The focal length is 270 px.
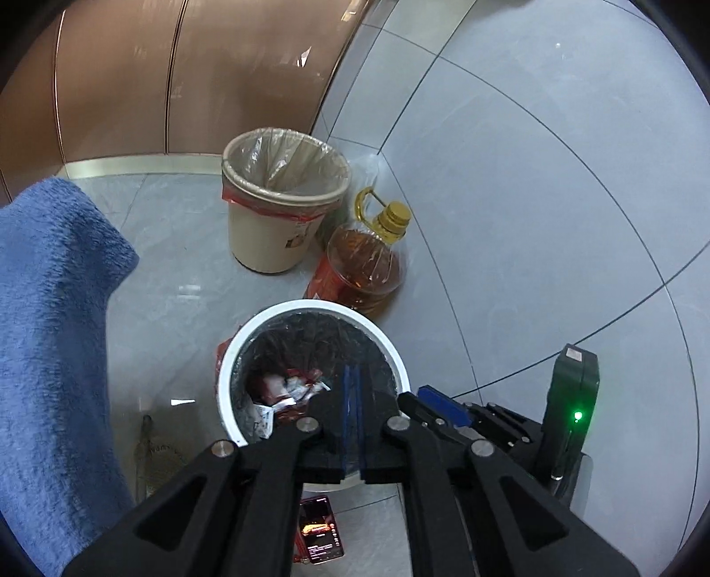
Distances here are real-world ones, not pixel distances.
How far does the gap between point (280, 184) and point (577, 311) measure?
0.641 m

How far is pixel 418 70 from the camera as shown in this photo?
432mm

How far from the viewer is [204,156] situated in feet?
2.258

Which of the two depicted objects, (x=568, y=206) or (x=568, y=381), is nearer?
(x=568, y=381)

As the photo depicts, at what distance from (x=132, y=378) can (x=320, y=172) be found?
617mm

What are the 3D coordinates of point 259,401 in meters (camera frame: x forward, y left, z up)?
(0.380, 0.139, -0.156)

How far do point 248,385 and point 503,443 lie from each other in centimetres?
31.9

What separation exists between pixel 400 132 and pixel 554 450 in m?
0.647

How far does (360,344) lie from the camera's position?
0.401 meters

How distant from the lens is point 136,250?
54.3cm

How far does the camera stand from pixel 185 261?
591 millimetres

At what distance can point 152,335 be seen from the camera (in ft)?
1.565

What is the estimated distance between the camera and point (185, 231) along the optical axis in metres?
0.630

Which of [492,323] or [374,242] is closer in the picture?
[492,323]

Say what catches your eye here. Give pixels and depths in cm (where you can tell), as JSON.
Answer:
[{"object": "beige bin", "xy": [275, 231], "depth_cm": 51.7}, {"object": "blue cloth-covered table", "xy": [53, 310]}, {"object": "white-rimmed trash bin", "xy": [311, 306], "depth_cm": 36.4}]

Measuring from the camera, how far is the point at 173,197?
0.664 m

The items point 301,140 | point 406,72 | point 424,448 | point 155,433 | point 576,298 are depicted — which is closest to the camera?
point 424,448

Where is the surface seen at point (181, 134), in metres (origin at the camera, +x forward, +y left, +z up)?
(0.590, 0.507, 0.489)
